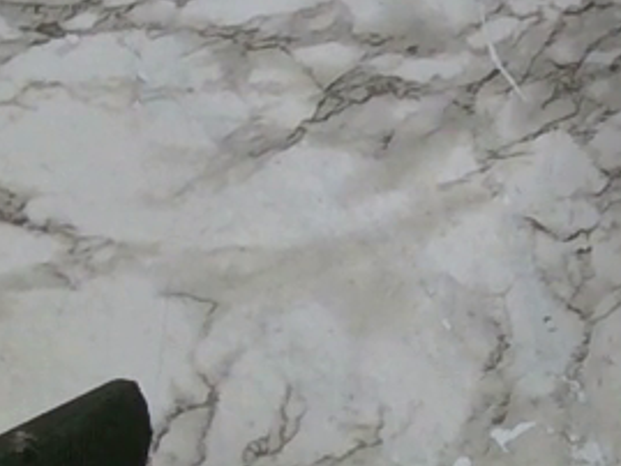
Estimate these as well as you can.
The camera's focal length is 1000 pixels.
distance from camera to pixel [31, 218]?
316 mm

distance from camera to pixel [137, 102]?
332 mm

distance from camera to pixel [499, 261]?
355 mm

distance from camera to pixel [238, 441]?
317 mm

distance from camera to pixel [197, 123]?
336 mm

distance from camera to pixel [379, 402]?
332 mm

